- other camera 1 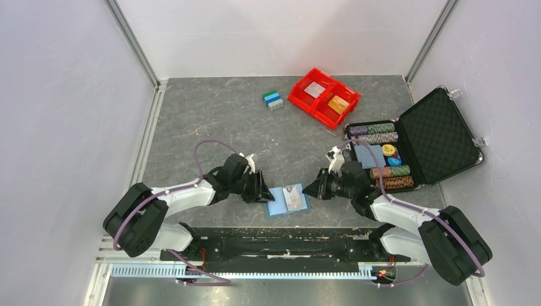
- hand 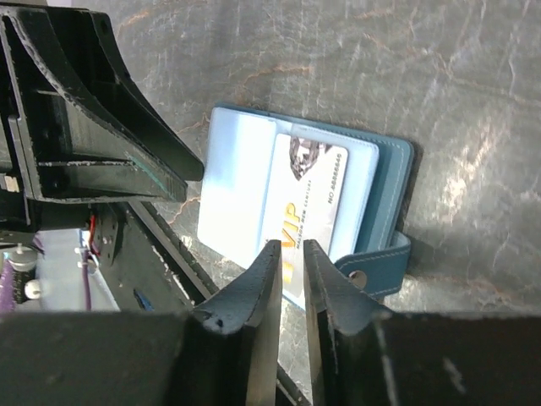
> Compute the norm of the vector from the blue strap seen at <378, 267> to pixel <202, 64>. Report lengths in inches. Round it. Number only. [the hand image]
9
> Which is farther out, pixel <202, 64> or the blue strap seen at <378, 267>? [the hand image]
pixel <202, 64>
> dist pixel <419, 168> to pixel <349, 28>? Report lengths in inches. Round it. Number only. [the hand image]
3
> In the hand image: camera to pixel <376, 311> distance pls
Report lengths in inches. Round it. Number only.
3
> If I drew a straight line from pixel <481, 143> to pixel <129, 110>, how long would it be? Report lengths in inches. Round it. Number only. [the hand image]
8
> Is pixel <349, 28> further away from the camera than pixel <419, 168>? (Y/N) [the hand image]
Y
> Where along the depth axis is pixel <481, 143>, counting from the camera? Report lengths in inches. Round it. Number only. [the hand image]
5
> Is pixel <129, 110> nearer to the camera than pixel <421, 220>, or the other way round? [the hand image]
pixel <421, 220>
